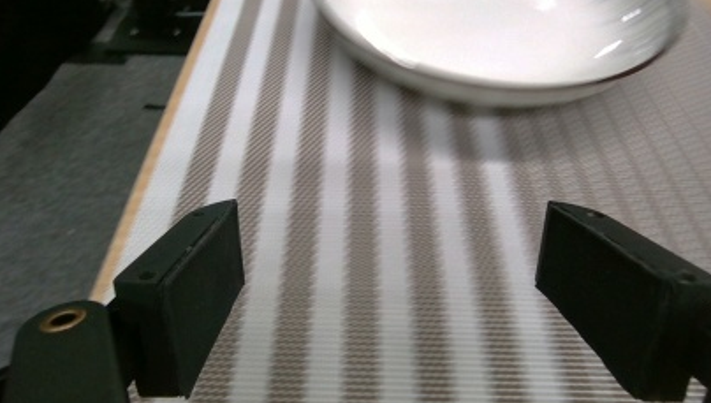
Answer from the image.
foreground pick, pixel (9, 124) vs pixel (169, 361): pixel (169, 361)
less depth (pixel (453, 256) vs pixel (613, 136)): pixel (453, 256)
depth at pixel (639, 161): 6.6 inches
pixel (382, 178) camera depth: 6.3 inches
pixel (453, 256) ↔ pixel (9, 124) distance: 53.7 inches
